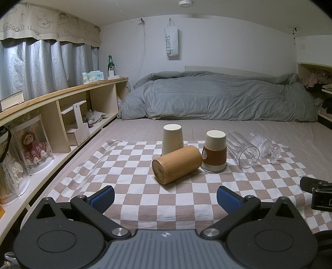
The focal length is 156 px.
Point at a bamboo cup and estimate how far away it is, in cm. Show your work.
Position in the image: (176, 164)
Edges: (154, 174), (200, 153)
Size in pixels = √((200 − 154)² + (174 − 153)²) = 51 px
True size ≈ 13.4 cm
Depth = focal length × true size ÷ size in pixels = 156 × 13.4 ÷ 51 = 41.0 cm
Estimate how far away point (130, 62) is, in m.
1.30
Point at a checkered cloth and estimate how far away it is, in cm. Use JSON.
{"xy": [145, 186], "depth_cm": 38.5}
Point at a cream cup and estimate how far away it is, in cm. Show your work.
Position in the image: (172, 140)
Edges: (162, 139), (183, 140)
Size in pixels = √((183 − 162)² + (140 − 139)²) = 21 px
True size ≈ 6.3 cm
Depth = focal length × true size ÷ size in pixels = 156 × 6.3 ÷ 21 = 46.8 cm
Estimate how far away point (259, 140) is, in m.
0.47
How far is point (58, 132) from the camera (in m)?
0.56
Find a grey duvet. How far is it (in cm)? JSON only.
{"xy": [218, 97], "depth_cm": 107.7}
